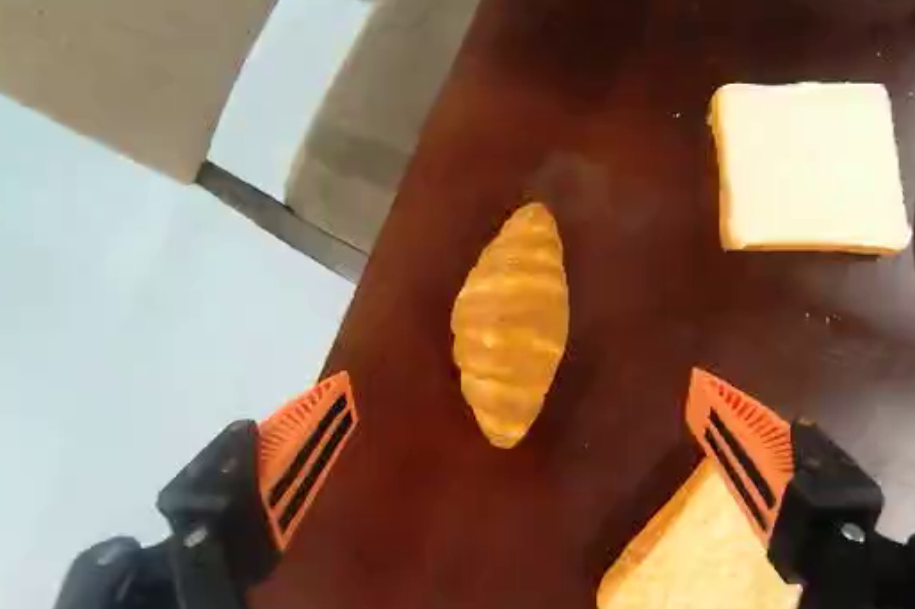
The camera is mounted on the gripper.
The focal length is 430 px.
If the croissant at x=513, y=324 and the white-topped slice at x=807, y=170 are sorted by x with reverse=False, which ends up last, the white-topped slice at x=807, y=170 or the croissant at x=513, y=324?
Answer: The white-topped slice
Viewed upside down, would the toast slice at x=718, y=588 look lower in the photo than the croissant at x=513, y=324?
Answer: No
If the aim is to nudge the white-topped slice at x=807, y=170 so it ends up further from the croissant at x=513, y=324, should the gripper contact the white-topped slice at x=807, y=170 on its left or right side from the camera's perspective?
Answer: Left
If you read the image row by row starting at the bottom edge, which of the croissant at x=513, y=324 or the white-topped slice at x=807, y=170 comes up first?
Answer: The croissant
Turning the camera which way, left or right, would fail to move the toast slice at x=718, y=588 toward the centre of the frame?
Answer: Left
